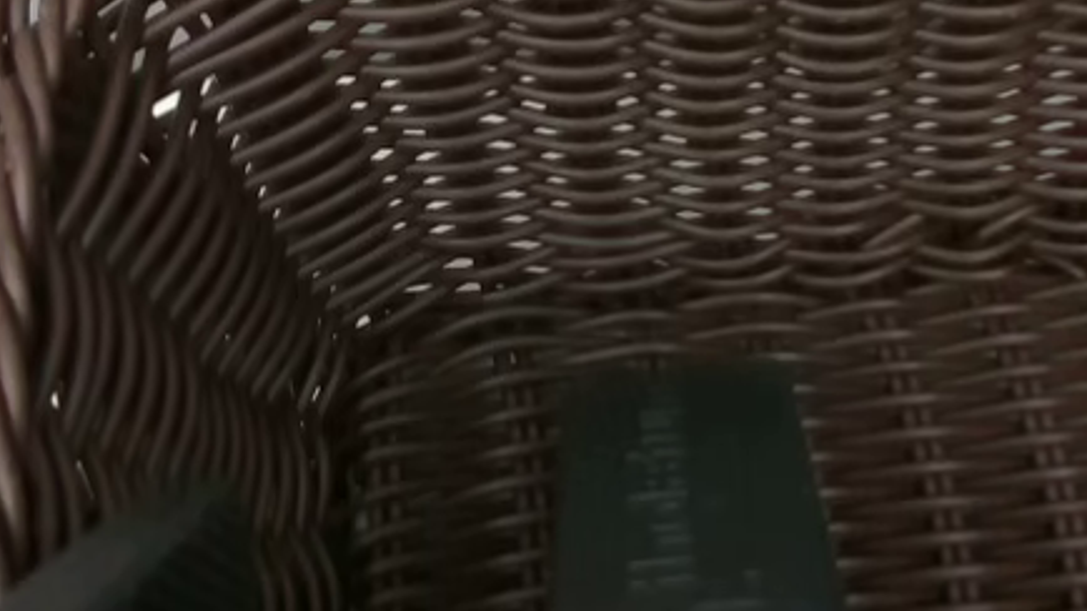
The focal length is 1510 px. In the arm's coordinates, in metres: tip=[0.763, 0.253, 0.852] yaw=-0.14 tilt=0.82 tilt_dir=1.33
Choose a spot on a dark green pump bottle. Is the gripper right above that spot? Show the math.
Dark green pump bottle: pixel (682, 554)
Going straight down, the gripper lands at: (674, 593)
Error right in the picture ≈ 0.001 m
Error up in the picture ≈ 0.005 m
Picture right, in the arm's axes = (cos(yaw), sin(yaw)) = (cos(-0.14), sin(-0.14)) = (0.990, -0.140)
Picture up, in the arm's axes = (-sin(yaw), cos(yaw)) = (0.140, 0.990)
Move = error right * picture right + error up * picture up = 0.001 * (0.990, -0.140) + 0.005 * (0.140, 0.990) = (0.002, 0.005) m
Target = tip + move = (0.763, 0.253) + (0.002, 0.005) = (0.765, 0.258) m
Distance to move = sqrt(0.002^2 + 0.005^2) = 0.005 m
Lined up (within 0.02 m)? 0.005 < 0.02, so yes
